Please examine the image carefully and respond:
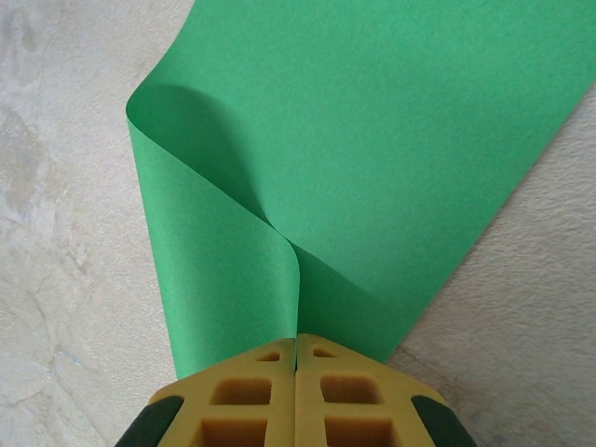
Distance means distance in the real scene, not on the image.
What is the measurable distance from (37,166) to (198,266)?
0.10m

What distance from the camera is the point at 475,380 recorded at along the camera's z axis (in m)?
0.07

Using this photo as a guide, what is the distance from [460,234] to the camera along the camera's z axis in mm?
74

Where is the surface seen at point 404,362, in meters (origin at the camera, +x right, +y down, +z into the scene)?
(0.025, 0.032, 0.082)

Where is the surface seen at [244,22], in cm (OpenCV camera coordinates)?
(-1.4, -5.3, 9.7)

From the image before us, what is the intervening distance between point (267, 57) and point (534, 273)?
78 mm

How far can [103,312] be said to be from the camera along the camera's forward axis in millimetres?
140

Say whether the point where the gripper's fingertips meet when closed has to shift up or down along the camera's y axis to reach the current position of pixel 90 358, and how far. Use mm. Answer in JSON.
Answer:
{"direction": "down", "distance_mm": 22}

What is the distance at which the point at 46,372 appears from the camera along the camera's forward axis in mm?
166

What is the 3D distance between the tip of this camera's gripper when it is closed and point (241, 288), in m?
0.02

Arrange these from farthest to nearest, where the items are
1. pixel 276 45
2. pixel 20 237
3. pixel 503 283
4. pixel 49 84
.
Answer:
pixel 20 237, pixel 49 84, pixel 276 45, pixel 503 283

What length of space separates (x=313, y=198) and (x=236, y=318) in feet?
0.13

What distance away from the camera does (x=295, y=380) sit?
6.9 cm

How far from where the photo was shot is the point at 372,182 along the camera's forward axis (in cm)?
8.2

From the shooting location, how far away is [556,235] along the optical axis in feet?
0.22

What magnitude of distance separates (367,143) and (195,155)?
0.05 metres

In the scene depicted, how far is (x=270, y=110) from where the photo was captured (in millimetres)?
94

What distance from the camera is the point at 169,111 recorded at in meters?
0.11

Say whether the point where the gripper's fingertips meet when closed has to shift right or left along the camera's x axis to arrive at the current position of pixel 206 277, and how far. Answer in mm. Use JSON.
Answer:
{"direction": "left", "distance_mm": 26}

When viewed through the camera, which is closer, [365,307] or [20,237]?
[365,307]

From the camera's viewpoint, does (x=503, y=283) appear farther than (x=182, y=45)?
No

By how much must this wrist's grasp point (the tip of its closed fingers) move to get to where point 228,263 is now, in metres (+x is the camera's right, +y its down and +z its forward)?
(-0.019, -0.022, 0.008)

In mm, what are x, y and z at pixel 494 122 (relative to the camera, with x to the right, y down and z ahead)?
(38, -19, 69)

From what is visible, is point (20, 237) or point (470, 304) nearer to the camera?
point (470, 304)

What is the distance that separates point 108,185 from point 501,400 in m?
0.13

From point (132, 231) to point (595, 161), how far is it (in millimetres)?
128

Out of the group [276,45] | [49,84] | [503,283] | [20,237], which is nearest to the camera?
[503,283]
